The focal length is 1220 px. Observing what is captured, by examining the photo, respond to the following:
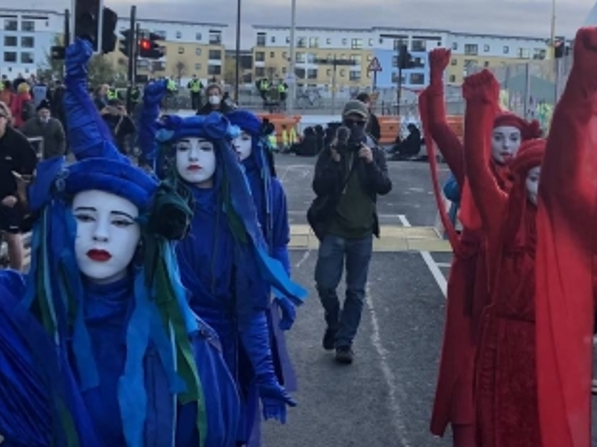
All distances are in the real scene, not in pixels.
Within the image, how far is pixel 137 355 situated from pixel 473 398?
204cm

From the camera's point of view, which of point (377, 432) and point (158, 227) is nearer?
point (158, 227)

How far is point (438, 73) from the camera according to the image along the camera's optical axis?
5.37 meters

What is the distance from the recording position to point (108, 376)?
3.12 metres

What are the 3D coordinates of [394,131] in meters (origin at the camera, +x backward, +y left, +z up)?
(-34.42, -2.71, 2.60)

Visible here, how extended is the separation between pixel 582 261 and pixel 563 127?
0.42 meters

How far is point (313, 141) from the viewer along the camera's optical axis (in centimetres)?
3096

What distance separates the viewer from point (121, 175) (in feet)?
10.7

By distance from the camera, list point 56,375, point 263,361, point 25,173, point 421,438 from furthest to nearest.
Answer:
point 25,173 → point 421,438 → point 263,361 → point 56,375

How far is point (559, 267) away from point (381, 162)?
534cm

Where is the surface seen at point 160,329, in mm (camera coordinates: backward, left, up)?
(-3164, 355, -271)

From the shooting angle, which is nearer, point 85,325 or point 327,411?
point 85,325

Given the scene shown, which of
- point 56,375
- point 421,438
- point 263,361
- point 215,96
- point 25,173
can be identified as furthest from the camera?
point 215,96

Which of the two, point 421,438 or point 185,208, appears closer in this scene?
point 185,208

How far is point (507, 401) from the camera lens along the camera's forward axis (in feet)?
14.8

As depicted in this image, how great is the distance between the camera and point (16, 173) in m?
9.69

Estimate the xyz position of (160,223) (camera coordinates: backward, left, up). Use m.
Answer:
(-3.20, 0.36, 0.00)

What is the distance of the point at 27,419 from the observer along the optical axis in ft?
10.2

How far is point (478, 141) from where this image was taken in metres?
4.71

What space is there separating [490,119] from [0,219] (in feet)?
20.3

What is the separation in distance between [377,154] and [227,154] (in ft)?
9.55

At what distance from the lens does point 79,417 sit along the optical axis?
3.04 m

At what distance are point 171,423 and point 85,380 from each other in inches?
9.6
